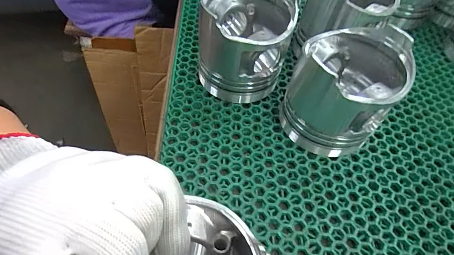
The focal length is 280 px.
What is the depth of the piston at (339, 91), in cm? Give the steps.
Opposite edges: (285, 90), (410, 90)
Physical span ≈ 11.5 cm
Span in pixels = 410 − 285 = 125 px
Depth = focal length × physical span ÷ span in pixels = 280 × 11.5 ÷ 125 = 25.8 cm
